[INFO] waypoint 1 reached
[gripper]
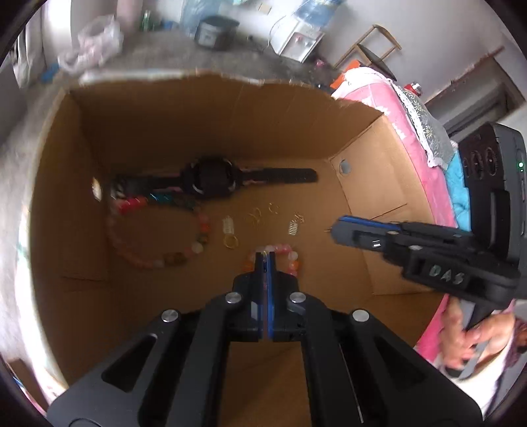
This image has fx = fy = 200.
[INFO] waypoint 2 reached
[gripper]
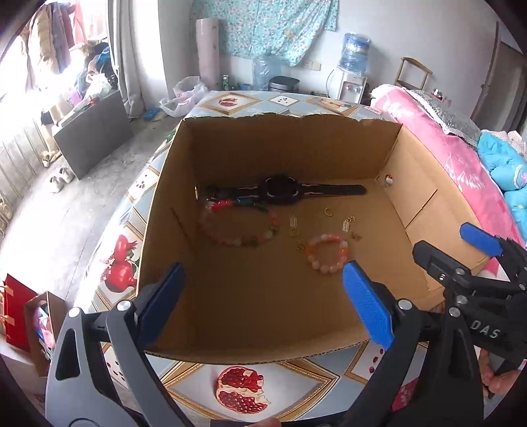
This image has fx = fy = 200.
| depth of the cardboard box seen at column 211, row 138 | 21.4 centimeters. |
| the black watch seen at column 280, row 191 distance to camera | 26.1 centimeters. |
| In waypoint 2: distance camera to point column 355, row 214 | 25.9 centimeters. |
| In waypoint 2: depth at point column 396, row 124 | 22.1 centimeters. |
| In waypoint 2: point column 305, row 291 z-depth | 19.5 centimeters. |
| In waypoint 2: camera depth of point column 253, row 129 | 21.5 centimeters. |
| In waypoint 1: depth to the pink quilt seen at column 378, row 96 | 43.9 centimeters. |
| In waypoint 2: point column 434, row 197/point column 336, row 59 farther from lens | Point column 336, row 59. |
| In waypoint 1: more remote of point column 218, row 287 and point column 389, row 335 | Point column 218, row 287. |
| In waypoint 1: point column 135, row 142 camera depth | 13.3 centimeters. |
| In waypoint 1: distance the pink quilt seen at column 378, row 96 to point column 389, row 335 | 60.4 centimeters. |
